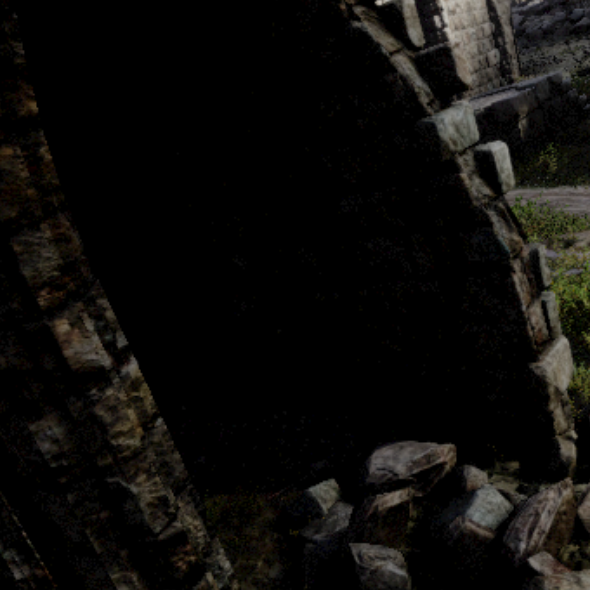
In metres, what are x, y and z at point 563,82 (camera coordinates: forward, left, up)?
(14.68, -7.08, 5.61)

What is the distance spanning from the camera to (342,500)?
15.1 feet

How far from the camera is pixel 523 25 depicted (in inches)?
1033

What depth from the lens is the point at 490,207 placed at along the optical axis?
13.5 feet

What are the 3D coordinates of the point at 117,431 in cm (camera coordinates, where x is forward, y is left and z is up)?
(218, 70, -53)

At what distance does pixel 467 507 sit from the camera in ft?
11.8

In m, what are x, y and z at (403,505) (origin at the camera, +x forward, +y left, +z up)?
(3.98, -0.77, -1.51)

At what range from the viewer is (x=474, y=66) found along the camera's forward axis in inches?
640

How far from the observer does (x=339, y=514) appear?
4396mm

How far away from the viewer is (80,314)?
2.13 meters

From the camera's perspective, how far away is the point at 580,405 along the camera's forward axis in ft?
16.7

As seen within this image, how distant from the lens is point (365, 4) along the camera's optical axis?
4170mm
